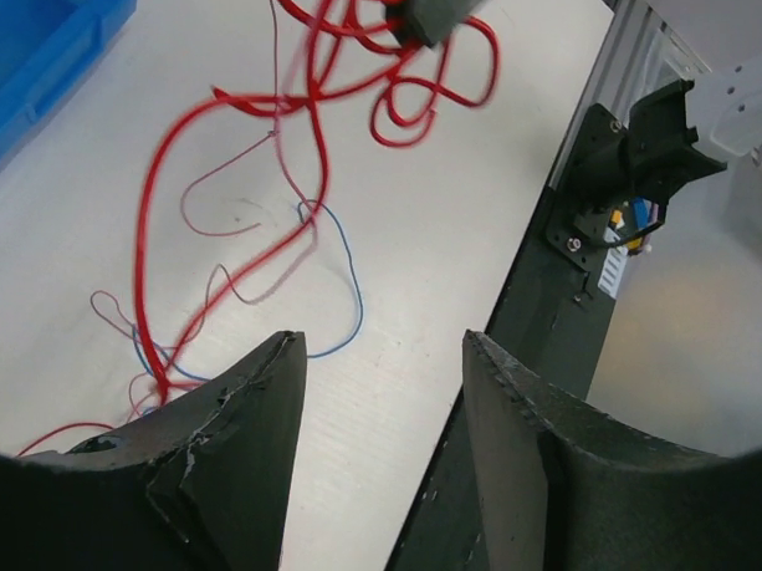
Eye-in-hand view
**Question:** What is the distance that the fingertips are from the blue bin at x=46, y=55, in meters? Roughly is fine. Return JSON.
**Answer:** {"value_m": 0.30}

